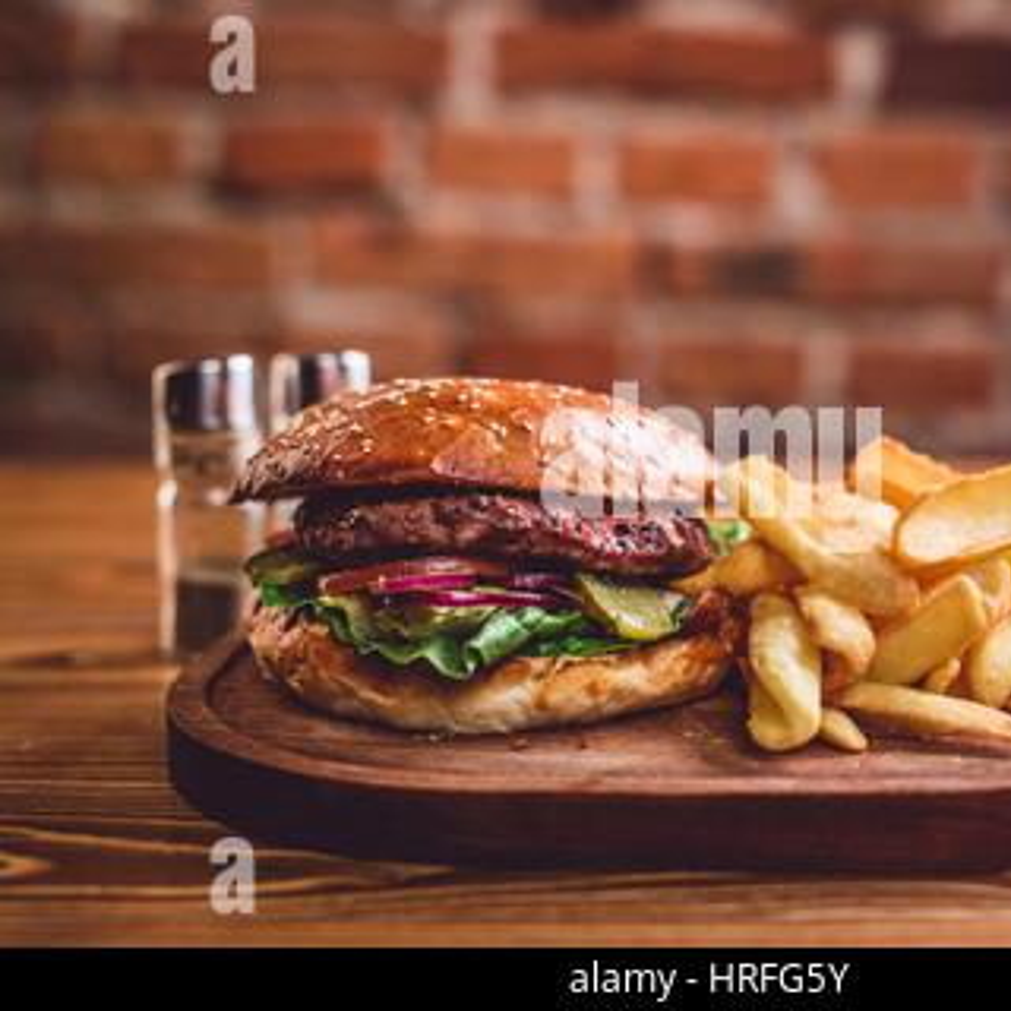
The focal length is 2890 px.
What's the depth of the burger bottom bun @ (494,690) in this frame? Its depth is about 27.2 inches.
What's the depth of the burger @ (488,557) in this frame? Its depth is about 28.1 inches.
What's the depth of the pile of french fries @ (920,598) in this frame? Its depth is about 28.4 inches.
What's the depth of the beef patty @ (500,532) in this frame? Its depth is about 27.9 inches.
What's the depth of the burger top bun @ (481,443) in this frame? Its depth is about 28.1 inches.
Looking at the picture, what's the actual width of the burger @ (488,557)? Just about 4.6 inches.
